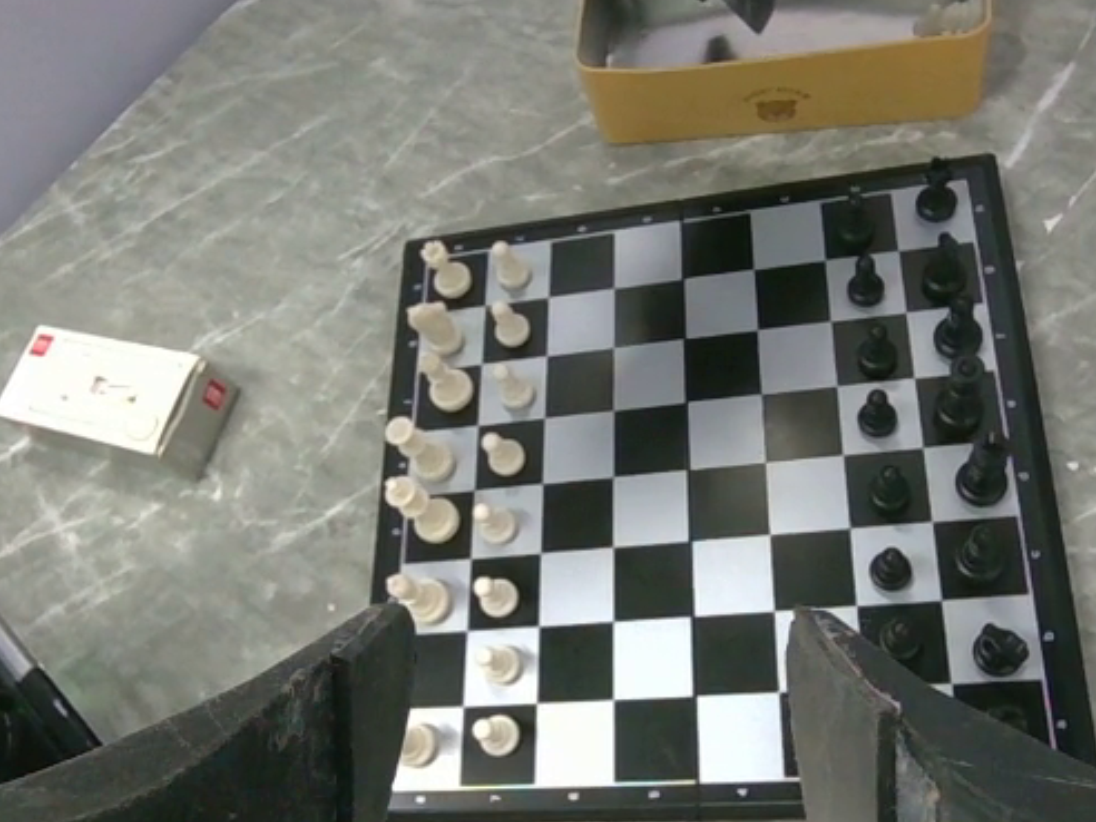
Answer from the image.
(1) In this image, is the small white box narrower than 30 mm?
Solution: no
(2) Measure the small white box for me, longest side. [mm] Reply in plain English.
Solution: The length of the small white box is about 115 mm.
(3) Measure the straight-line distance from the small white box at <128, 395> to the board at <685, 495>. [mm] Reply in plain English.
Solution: The real-world distance between the small white box at <128, 395> and the board at <685, 495> is approximately 280 mm.
